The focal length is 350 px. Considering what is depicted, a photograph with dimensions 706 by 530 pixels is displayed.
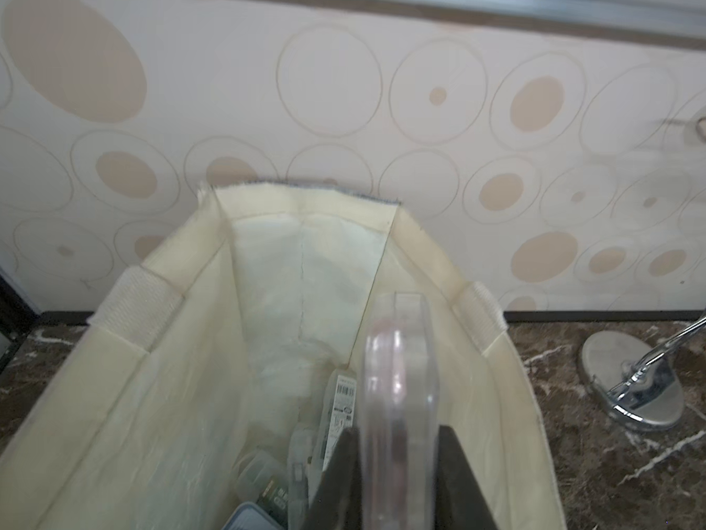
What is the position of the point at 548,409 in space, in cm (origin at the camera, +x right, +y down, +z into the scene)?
(27.0, 18.6, 46.6)

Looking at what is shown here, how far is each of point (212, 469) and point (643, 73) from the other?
1.805ft

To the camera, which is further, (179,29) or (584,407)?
(584,407)

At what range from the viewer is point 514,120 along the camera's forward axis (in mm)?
371

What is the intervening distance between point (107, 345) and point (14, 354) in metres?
0.462

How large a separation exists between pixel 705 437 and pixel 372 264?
536 mm

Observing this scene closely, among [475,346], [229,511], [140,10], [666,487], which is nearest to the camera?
[475,346]

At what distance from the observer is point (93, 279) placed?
535 mm

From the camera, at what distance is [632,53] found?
0.316 m

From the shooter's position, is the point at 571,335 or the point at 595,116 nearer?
the point at 595,116

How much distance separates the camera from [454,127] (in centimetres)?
37.8

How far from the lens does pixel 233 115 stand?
0.372m

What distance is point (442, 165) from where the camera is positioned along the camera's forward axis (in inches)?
16.26

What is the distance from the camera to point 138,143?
0.395 metres

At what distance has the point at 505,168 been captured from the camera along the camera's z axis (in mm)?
413

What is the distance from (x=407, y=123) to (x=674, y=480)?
529 millimetres

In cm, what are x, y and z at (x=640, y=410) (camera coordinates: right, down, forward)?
(39.4, 18.7, 44.7)

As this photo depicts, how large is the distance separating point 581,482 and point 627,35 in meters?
0.470

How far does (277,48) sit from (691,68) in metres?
0.426

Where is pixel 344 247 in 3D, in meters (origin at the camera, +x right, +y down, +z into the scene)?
(-0.006, -0.015, 0.309)

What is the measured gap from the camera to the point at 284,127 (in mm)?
381

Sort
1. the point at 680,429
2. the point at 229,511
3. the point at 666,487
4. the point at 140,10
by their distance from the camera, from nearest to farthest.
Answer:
the point at 140,10
the point at 229,511
the point at 666,487
the point at 680,429

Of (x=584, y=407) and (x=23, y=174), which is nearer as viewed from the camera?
(x=23, y=174)
